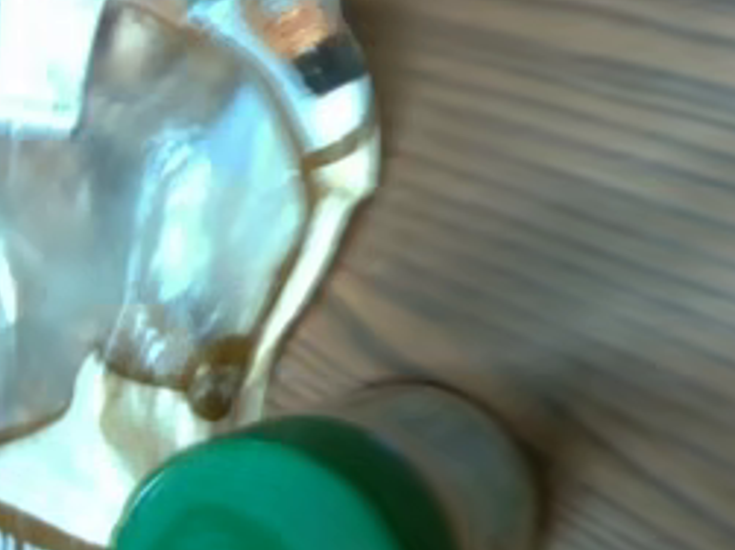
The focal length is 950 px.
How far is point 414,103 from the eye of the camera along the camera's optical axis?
0.248m

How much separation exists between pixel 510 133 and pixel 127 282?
0.335 ft

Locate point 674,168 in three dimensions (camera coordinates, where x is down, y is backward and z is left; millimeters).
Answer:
(-25, -219, -72)

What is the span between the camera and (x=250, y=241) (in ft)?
0.794

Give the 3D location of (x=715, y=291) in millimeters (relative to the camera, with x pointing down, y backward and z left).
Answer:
(4, -215, -81)

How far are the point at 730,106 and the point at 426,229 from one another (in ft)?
0.263

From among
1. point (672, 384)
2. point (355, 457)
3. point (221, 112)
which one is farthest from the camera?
point (221, 112)

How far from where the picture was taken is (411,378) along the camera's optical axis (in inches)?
9.76

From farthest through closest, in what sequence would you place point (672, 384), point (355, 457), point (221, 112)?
1. point (221, 112)
2. point (672, 384)
3. point (355, 457)

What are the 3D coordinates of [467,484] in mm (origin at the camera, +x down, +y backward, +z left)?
(42, -188, -20)

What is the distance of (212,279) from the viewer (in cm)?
24.2

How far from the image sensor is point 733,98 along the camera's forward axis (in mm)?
214

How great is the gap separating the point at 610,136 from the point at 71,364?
0.485 ft

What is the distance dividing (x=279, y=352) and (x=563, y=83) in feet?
0.341

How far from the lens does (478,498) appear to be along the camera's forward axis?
0.624 ft

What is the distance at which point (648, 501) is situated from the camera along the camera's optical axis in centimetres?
22.1

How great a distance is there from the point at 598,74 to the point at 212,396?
126 mm

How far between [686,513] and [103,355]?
5.79 inches

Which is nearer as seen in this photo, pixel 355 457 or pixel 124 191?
pixel 355 457

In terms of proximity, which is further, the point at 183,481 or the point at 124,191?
the point at 124,191

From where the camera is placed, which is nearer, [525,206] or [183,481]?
[183,481]

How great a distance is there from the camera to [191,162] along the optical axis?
0.786ft

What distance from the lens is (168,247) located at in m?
0.242
